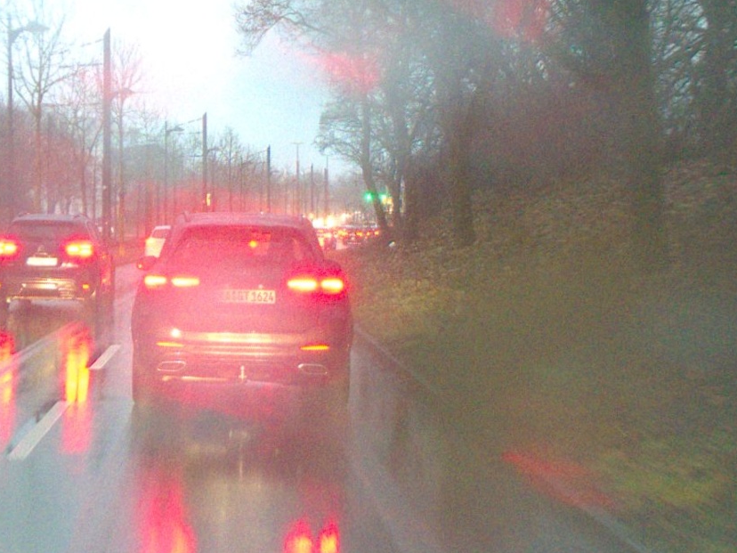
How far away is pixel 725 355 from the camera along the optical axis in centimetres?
1099

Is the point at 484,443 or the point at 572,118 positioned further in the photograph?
the point at 572,118

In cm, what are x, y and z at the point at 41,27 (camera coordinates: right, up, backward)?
(-931, 676, -4012)

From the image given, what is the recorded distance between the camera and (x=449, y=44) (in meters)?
26.8

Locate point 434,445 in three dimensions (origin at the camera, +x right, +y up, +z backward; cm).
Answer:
(50, -122, -1103)

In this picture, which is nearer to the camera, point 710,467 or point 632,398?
point 710,467

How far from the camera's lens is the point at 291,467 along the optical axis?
11.1 meters

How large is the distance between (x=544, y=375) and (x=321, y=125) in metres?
2.77

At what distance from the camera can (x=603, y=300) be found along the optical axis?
14577 mm

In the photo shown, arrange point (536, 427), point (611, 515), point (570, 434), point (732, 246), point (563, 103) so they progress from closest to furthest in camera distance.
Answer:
point (611, 515), point (570, 434), point (536, 427), point (732, 246), point (563, 103)

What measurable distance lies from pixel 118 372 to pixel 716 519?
5386 mm

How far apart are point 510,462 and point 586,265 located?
301 inches

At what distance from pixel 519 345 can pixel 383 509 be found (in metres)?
3.79

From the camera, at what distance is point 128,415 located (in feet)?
36.2

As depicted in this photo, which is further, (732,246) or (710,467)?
(732,246)

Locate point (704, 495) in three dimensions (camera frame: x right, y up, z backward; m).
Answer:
(1.66, -1.03, -7.34)

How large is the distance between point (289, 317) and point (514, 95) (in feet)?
64.9

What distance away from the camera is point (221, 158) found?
439 inches

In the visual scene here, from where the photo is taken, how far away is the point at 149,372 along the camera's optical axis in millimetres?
11097

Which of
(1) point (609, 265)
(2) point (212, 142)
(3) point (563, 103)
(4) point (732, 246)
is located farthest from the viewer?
(3) point (563, 103)

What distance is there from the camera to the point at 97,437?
10.9 metres

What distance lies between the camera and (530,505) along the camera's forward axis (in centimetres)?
854

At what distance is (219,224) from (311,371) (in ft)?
4.28
